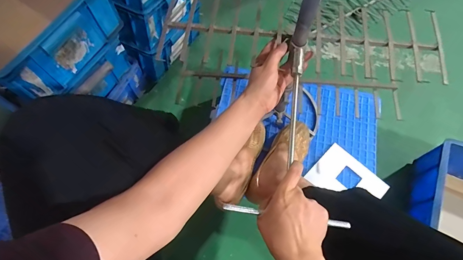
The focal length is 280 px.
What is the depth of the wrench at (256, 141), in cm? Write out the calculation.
Edges: (299, 49), (348, 229)
True span parallel to the image plane ~ 29.9 cm
Span in the image = sqrt((348 - 299)**2 + (229 - 49)**2) = 187 px
Distance from the camera = focal length * true span / span in the image = 280 * 29.9 / 187 = 44.8 cm
